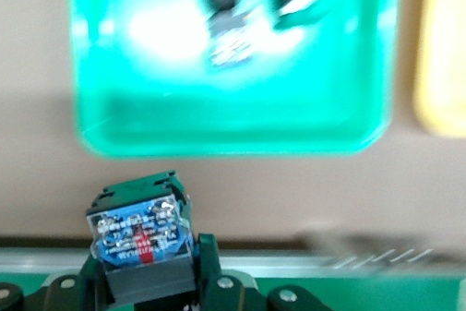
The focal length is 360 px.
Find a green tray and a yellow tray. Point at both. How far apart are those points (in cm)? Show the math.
Green tray: at (310, 94), depth ≈ 31.2 cm
Yellow tray: at (445, 83), depth ≈ 31.1 cm
Offset across the image ≈ 12.0 cm
Depth offset = 31.2 - 31.1 = 0.1 cm
Distance = √(offset across the image² + depth offset²) = √(12.0² + 0.1²) = 12.0 cm
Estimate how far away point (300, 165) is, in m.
0.324
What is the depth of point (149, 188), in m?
0.139
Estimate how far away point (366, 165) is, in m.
0.325
